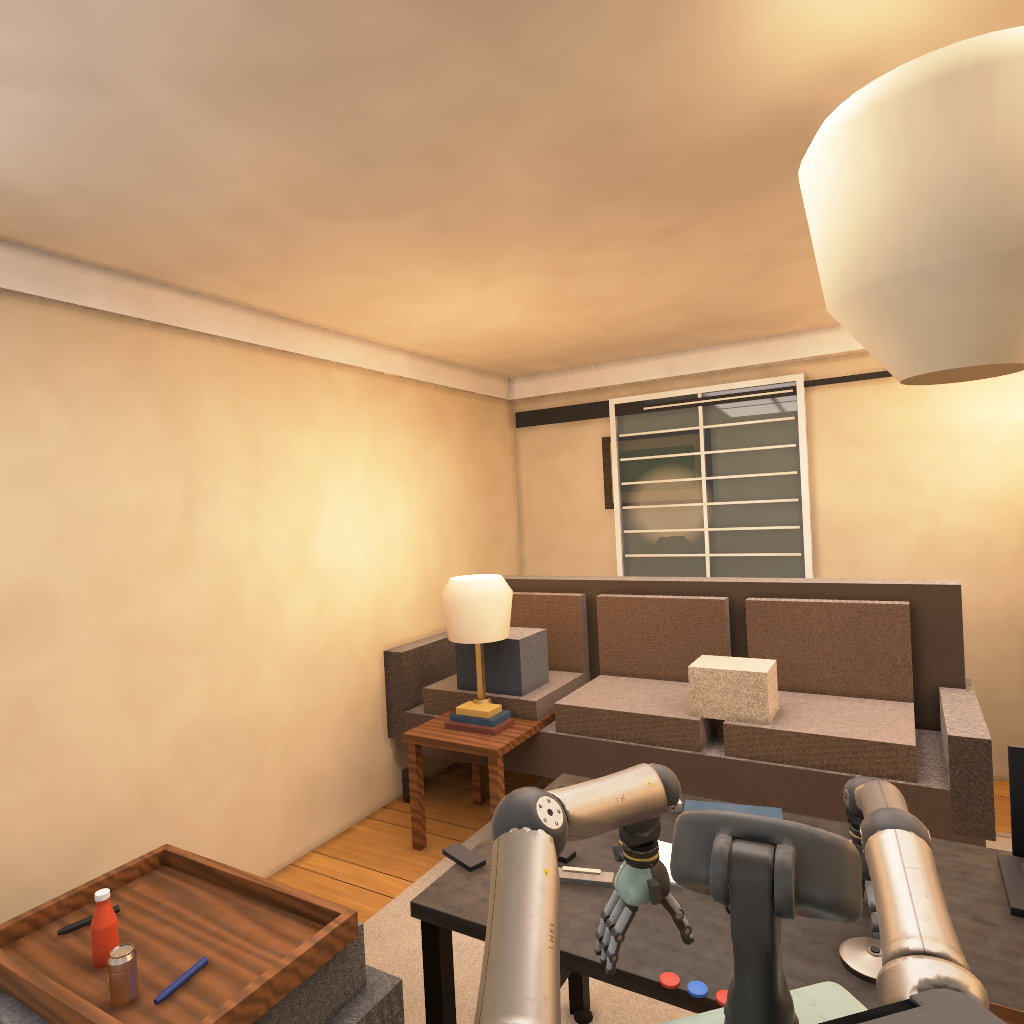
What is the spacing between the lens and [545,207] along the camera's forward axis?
216.2 cm

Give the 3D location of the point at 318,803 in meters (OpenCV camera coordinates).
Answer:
(-0.954, 1.438, 3.302)

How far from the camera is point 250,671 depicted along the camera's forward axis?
2.992 meters

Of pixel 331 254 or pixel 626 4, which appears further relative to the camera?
pixel 331 254

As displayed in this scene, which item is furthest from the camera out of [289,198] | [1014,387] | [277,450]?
[1014,387]

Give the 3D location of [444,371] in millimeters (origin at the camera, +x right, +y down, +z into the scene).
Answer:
(-435, -905, 4312)

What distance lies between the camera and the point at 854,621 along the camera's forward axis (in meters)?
3.082

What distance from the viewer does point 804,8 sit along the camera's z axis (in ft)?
4.367

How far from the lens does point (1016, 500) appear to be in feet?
11.710

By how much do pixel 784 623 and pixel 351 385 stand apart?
2531 mm

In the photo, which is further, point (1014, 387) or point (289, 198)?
point (1014, 387)

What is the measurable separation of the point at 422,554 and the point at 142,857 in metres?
2.207

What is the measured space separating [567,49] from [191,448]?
212.0 centimetres

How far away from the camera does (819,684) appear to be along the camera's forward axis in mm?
3165

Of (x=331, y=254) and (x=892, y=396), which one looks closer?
(x=331, y=254)

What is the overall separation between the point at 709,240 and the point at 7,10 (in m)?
2.104

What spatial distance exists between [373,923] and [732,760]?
62.37 inches

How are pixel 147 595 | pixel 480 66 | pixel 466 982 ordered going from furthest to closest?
pixel 147 595 → pixel 466 982 → pixel 480 66

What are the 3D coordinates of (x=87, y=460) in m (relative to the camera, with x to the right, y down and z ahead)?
(-1.540, -0.187, 2.429)

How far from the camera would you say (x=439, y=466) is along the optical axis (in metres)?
4.275

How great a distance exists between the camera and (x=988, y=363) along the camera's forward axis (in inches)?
44.61

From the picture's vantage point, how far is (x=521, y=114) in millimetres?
1643

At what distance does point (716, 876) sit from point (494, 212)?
205.5 centimetres
